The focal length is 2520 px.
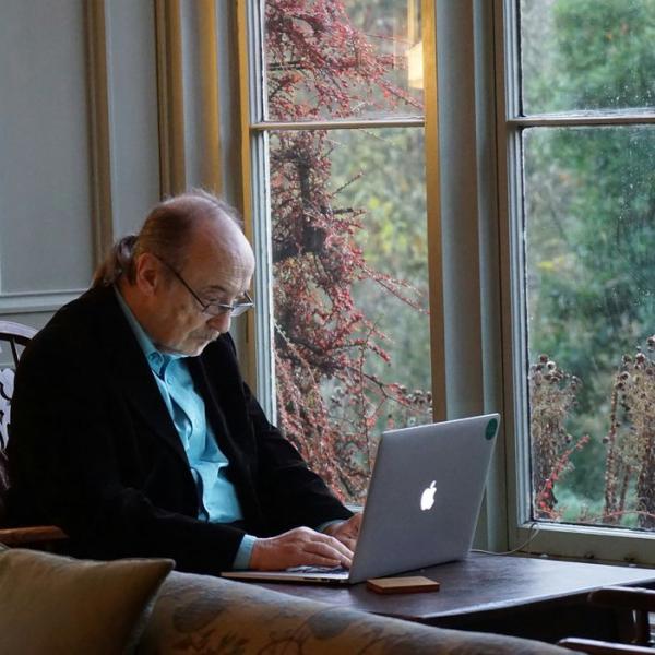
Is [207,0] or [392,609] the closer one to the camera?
[392,609]

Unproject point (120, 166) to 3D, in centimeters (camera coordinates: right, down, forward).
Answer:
(-62, -48, 749)

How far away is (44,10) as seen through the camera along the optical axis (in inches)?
286

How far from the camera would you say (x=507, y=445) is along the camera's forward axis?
21.4 feet

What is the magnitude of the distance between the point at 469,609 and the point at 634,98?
2532 mm

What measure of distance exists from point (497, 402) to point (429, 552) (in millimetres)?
2189

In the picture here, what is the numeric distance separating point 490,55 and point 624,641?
2637 millimetres

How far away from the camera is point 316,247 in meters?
7.32

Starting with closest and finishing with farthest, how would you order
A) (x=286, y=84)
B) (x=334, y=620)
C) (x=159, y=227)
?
1. (x=334, y=620)
2. (x=159, y=227)
3. (x=286, y=84)

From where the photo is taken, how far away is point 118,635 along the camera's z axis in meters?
3.09

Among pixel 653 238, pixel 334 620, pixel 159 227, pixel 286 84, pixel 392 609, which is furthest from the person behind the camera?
pixel 286 84

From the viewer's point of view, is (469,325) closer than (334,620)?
No

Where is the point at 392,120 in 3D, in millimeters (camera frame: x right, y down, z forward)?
(178, -565, 6875)

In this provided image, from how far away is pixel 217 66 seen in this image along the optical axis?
751 cm

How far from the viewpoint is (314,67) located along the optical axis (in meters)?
7.25

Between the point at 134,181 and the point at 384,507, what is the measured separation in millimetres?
3483

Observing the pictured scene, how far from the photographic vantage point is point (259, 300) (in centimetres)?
756

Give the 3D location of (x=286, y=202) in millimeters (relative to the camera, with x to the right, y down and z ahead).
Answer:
(-121, -370, 7447)

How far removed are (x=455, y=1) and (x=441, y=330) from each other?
2.81ft

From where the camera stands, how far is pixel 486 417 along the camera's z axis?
4406 mm

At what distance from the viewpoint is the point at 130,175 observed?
7518 millimetres

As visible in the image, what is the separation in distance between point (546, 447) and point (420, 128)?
946 millimetres
